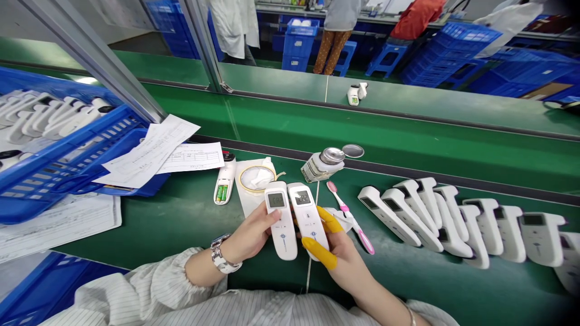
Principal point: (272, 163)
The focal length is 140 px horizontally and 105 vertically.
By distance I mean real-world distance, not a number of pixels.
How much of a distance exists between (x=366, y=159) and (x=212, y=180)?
0.426 meters

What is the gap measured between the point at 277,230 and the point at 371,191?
232 mm

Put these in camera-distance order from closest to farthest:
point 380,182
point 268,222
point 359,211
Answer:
point 268,222
point 359,211
point 380,182

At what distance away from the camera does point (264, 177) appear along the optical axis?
13.70 inches

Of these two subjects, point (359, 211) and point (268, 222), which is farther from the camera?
point (359, 211)

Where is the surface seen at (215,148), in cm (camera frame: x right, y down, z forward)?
(-14.0, -5.0, 34.6)

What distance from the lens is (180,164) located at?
30.2 centimetres

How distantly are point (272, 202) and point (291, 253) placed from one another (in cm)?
9.8

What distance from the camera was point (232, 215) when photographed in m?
0.295

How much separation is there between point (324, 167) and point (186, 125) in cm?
33.8

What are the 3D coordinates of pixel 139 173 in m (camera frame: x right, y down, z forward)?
(-0.266, 0.023, 0.282)

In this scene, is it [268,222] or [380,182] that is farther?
[380,182]

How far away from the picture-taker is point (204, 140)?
0.414 metres

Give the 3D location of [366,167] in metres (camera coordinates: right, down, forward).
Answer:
(0.241, 0.012, 0.361)

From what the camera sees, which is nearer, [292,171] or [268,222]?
[268,222]

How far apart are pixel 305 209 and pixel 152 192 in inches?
12.75

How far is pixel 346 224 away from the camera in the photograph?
28.3 centimetres

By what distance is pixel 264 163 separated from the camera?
1.196 feet

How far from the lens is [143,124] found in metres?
0.386

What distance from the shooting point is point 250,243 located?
18.9cm

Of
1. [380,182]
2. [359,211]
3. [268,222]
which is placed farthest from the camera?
[380,182]

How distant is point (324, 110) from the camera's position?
1.761 feet

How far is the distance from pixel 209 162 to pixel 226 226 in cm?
18.2
